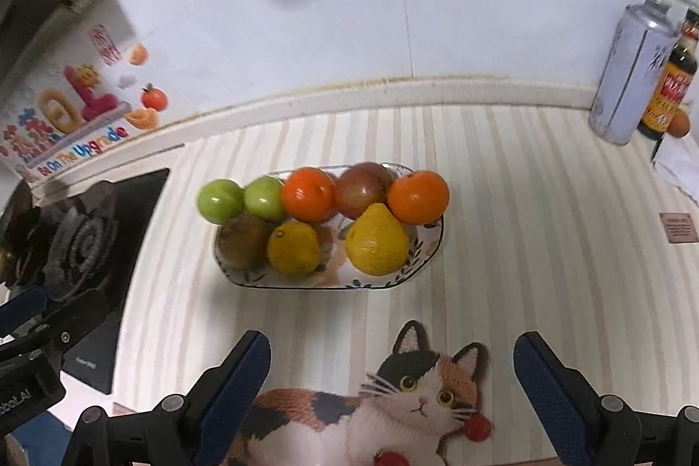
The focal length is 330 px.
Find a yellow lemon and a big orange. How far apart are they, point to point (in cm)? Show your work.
Yellow lemon: at (294, 253), depth ≈ 31.3 cm
Big orange: at (418, 198), depth ≈ 30.8 cm
Gap in the image plane ≈ 13.2 cm
Depth gap = 31.3 − 30.8 = 0.5 cm
Distance = √(gap in the image plane² + depth gap²) = √(13.2² + 0.5²) = 13.2 cm
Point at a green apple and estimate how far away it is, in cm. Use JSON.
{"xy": [261, 196], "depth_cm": 35.4}
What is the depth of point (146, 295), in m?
0.37
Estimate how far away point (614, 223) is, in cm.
34.7
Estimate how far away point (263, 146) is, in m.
0.47
